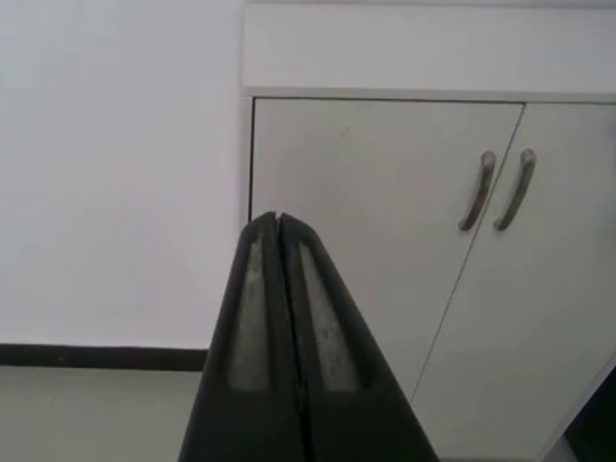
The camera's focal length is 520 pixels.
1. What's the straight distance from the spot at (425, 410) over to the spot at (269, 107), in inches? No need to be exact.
Just about 20 in.
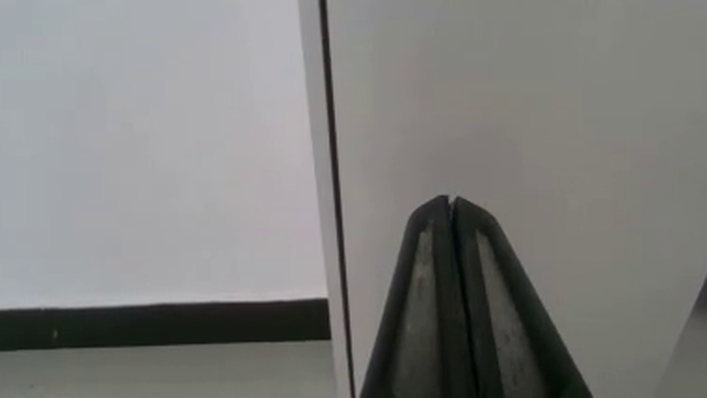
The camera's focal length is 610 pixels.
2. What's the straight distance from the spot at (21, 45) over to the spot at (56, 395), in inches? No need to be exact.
Just about 16 in.
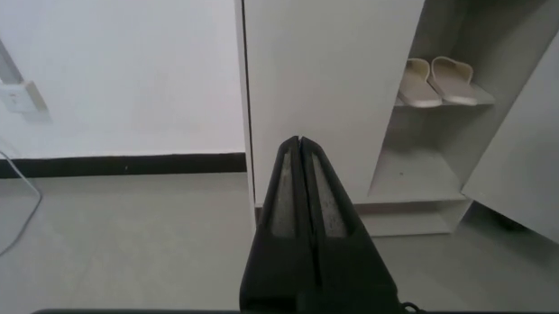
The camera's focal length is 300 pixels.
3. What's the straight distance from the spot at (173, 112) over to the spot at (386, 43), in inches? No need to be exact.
Just about 21 in.
